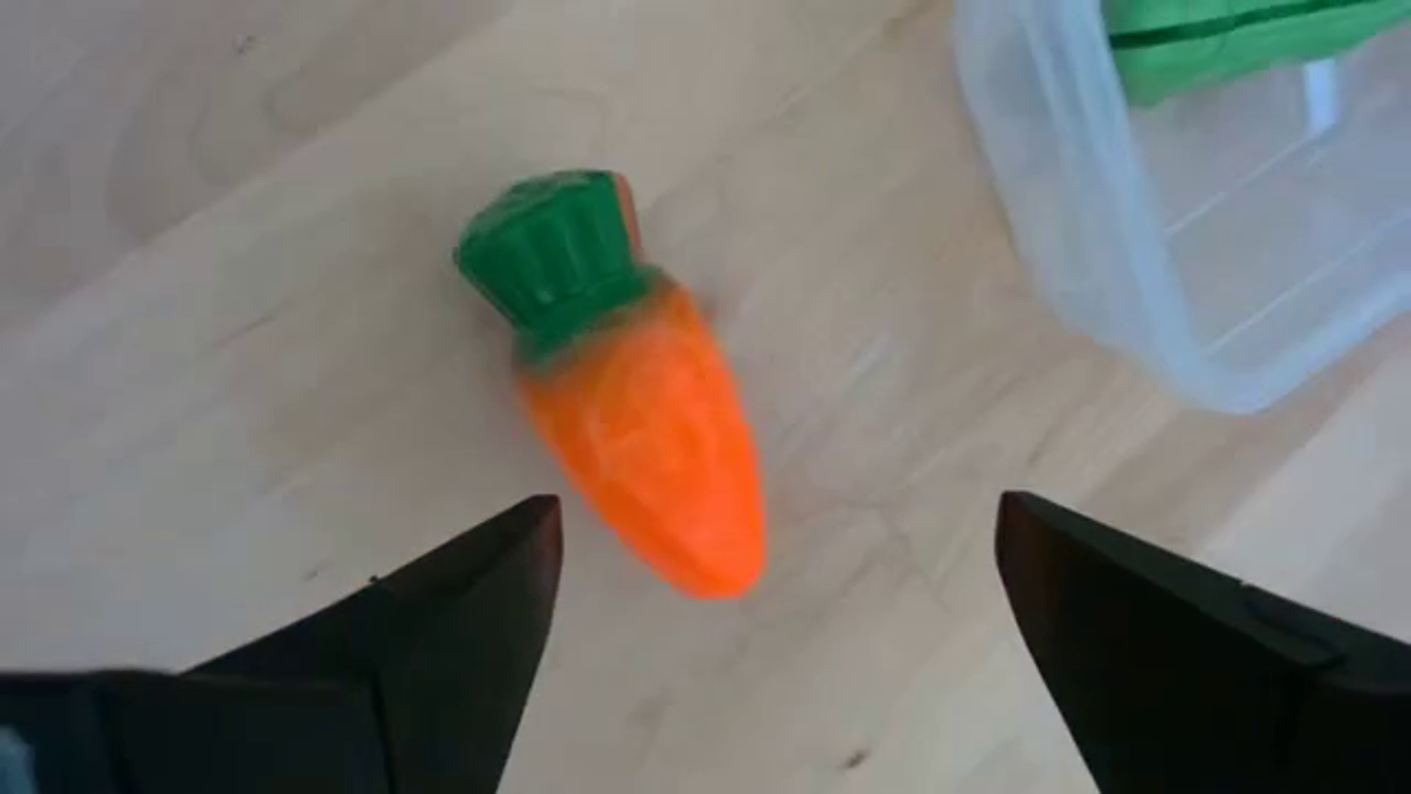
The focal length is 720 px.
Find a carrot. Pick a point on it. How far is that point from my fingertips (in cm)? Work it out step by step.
Where the fingertips would meet: at (778, 521), depth ≈ 10.9 cm
Carrot: at (625, 373), depth ≈ 12.9 cm
Ahead = object depth − fingertip depth = 12.9 − 10.9 = 2.0 cm
Right of the fingertips ≈ -2.6 cm
Down from the fingertips ≈ -2.3 cm
Total distance = √(ahead² + right² + down²) = √(2.0² + (-2.6)² + (-2.3)²) = 4.0 cm
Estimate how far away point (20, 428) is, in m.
0.127
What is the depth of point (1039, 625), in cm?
9.4
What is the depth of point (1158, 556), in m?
0.080
